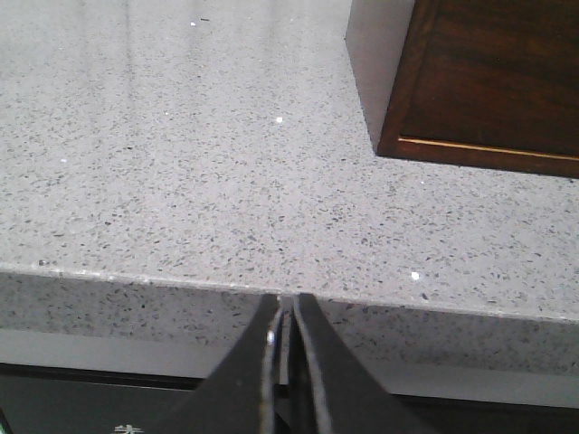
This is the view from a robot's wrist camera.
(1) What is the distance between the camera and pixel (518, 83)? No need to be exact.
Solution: 0.25m
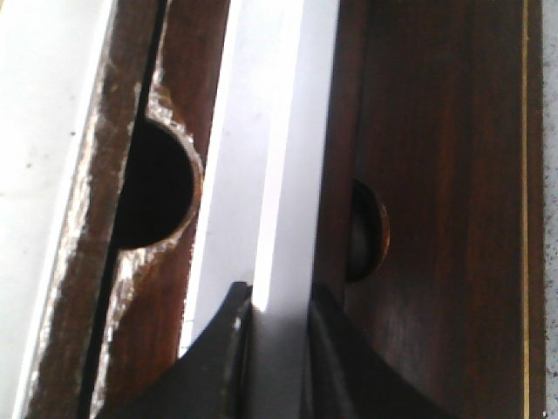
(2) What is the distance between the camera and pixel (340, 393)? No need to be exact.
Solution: 0.07m
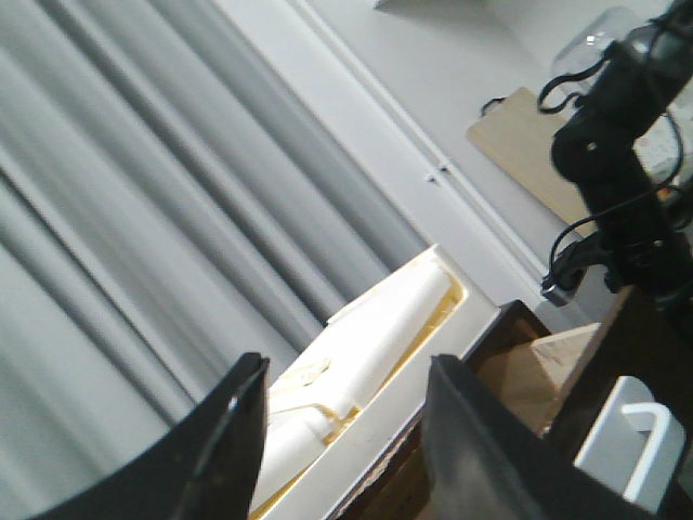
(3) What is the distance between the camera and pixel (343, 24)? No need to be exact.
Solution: 1.27m
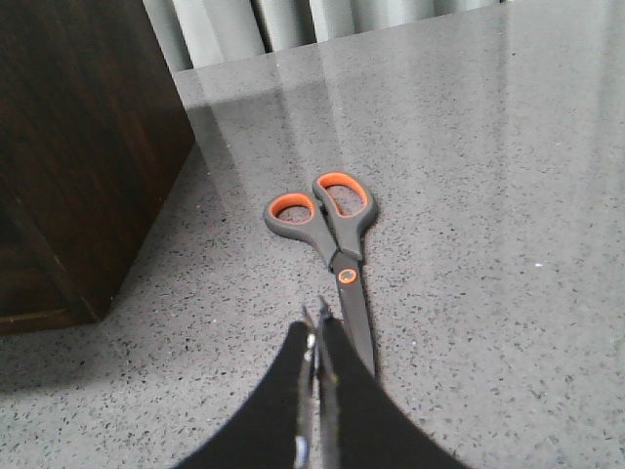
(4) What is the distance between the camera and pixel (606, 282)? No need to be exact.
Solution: 0.25m
